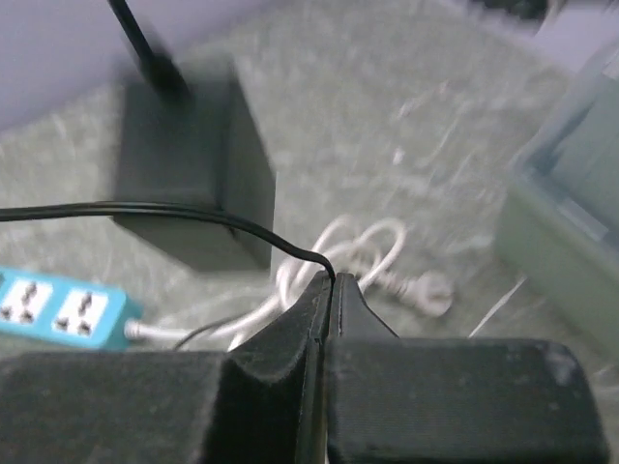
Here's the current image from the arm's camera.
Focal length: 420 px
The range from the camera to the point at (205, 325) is 36.9 cm.
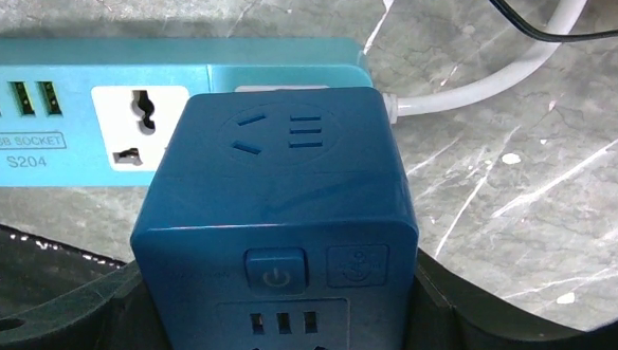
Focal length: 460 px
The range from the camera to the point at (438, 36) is 18.0 cm.
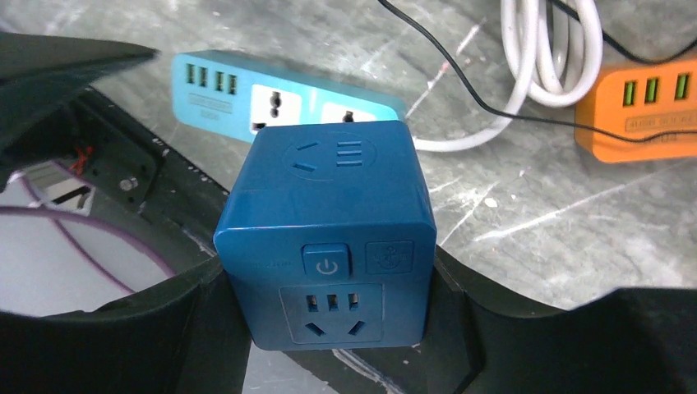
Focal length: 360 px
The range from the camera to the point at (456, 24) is 21.4 cm.
